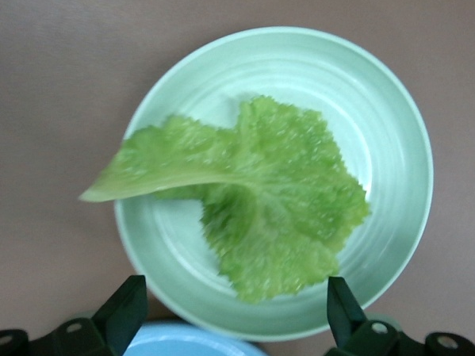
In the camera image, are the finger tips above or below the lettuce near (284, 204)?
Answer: below
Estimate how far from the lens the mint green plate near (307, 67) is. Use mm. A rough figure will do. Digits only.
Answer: 187
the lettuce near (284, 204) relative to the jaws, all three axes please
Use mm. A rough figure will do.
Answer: 28 to the right; 43 up; 35 forward
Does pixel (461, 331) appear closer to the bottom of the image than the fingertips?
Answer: yes
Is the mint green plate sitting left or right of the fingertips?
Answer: right
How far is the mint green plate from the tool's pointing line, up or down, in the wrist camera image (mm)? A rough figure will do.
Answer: 127 up
